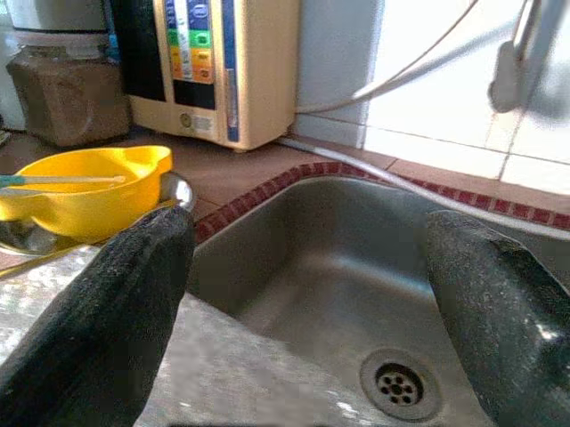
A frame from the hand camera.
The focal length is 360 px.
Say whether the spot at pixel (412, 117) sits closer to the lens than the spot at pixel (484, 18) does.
No.

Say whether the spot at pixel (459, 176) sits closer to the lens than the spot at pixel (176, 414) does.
No.

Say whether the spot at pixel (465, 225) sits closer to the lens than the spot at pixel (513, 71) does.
Yes.

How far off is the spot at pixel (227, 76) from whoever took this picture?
42.1 cm.

